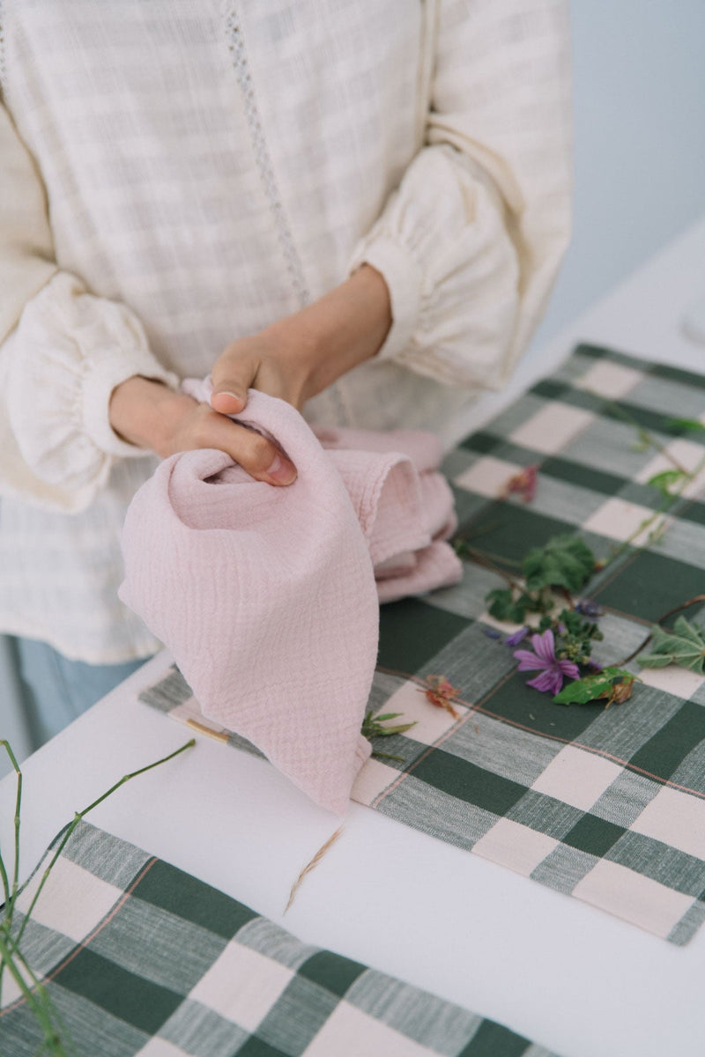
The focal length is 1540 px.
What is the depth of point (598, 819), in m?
0.99
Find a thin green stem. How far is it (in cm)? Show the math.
Location: (84, 814)
Edges: (16, 941), (191, 738)
Apparent span = sqrt((191 - 16)^2 + (941 - 738)^2) = 268 px
True span ≈ 17.8 cm
Depth = focal length * true span / apparent span = 1540 * 17.8 / 268 = 102.3 cm
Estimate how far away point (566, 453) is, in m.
1.36
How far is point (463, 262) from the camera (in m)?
1.25
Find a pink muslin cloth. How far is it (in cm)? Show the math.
Location: (287, 582)
Edges: (269, 757), (297, 411)
Apparent span = sqrt((297 - 269)^2 + (757 - 411)^2) = 347 px
True span ≈ 22.5 cm
Depth = focal length * true span / apparent span = 1540 * 22.5 / 347 = 99.9 cm
